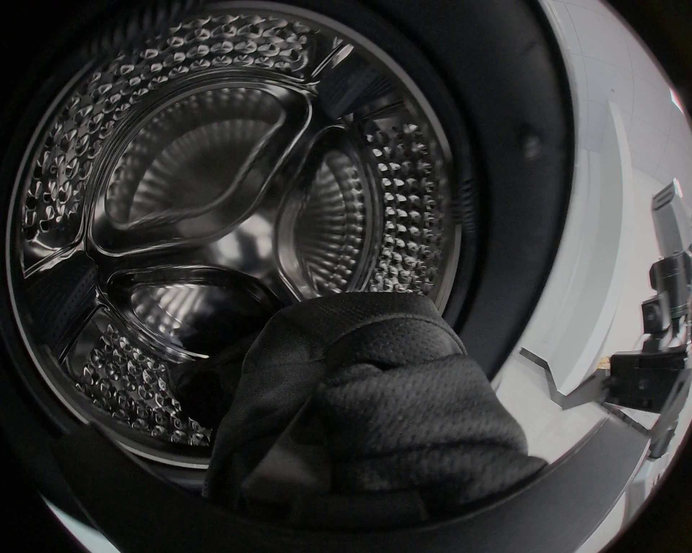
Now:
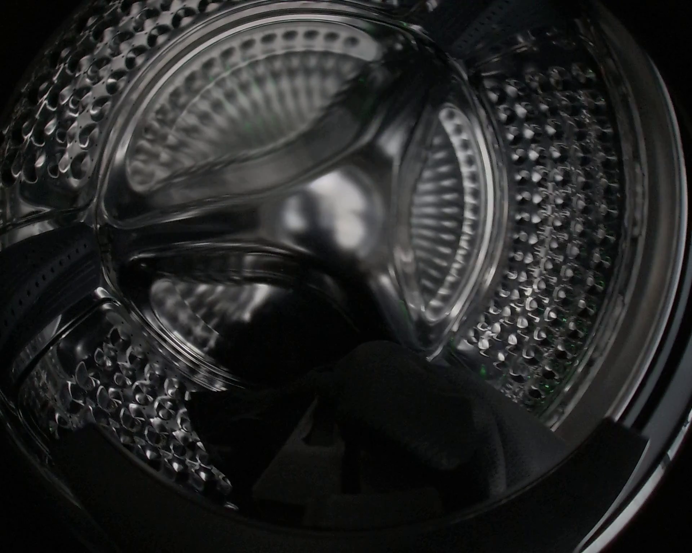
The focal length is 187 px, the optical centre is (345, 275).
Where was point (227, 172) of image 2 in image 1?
[181, 224]
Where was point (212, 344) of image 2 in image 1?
[175, 329]
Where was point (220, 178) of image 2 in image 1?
[175, 227]
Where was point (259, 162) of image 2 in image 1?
[197, 216]
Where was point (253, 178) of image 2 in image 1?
[195, 226]
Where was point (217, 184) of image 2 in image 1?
[173, 229]
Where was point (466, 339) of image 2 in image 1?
hidden
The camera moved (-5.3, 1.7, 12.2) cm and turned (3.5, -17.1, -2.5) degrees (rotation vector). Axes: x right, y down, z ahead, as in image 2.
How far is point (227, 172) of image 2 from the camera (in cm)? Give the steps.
Same point in image 1: (181, 224)
Lens distortion: too large to triangulate
Estimated depth ~ 11.9 cm
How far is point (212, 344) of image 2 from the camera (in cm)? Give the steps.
Same point in image 1: (175, 329)
Lens distortion: too large to triangulate
Estimated depth ~ 18.0 cm
